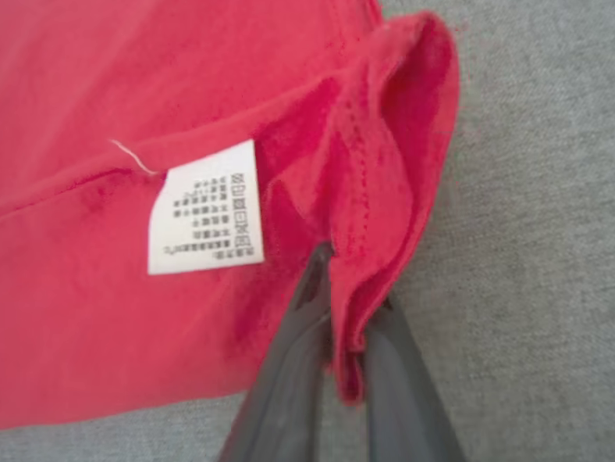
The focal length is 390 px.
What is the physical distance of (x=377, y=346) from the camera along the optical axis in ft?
0.23

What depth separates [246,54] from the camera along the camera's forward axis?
12.2 cm

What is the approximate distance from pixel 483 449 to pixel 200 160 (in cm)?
10.3

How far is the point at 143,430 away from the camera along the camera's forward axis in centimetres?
11.8

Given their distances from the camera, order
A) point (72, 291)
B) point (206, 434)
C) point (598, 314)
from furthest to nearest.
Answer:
point (72, 291), point (206, 434), point (598, 314)

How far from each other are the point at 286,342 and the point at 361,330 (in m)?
0.01

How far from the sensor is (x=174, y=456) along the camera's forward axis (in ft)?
0.37

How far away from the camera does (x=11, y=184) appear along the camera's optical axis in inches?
6.02

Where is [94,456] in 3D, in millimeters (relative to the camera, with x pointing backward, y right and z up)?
(-124, -66, -70)

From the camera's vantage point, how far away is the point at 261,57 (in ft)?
0.39

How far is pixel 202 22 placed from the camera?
13.0 centimetres

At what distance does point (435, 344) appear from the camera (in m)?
0.09

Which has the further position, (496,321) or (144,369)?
(144,369)

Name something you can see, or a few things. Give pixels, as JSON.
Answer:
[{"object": "care label", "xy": [205, 208]}]

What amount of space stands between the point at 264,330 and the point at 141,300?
0.04 metres

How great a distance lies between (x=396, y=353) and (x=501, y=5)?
94 millimetres

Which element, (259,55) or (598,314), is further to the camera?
(259,55)

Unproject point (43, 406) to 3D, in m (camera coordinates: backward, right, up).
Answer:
(-0.133, -0.087, -0.058)
